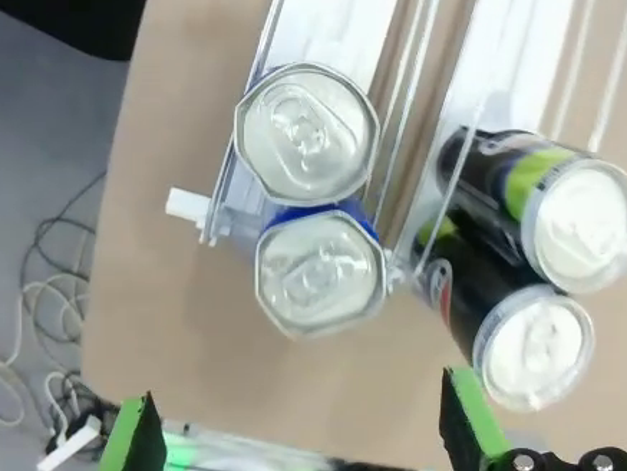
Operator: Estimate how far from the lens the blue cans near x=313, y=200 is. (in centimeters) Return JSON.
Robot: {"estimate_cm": 19.0}
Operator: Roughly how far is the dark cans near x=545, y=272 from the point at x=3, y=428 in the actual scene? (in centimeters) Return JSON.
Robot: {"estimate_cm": 171.1}
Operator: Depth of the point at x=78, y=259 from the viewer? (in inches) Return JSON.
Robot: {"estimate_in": 49.0}
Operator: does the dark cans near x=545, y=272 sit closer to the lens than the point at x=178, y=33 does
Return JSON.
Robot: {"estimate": true}
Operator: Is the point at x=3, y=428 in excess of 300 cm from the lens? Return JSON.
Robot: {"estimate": false}
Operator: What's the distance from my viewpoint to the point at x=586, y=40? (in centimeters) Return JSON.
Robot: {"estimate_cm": 31.2}
